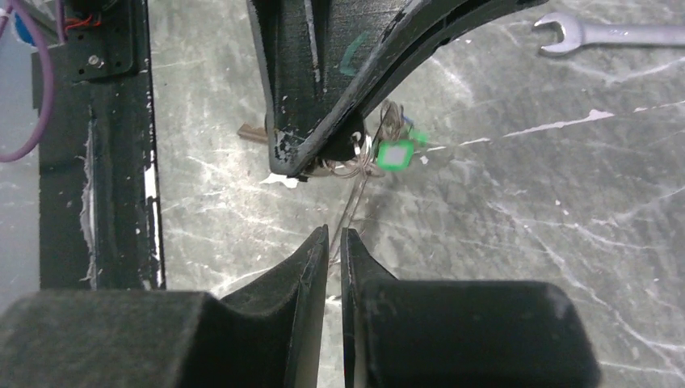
Input: point (284, 22) or point (130, 164) nearer to camera
Output: point (284, 22)
Input: Please tell me the depth of point (534, 117) as seen from the camera. Give it in inches. Just the number.
Output: 12.7
Input: what is distance between the wrench at (614, 35) and point (284, 22)
Give it in inches. Just the number.
Output: 13.6
Input: What distance is the wrench at (614, 35) from the camera at, in inches? Just the number.
Output: 12.8
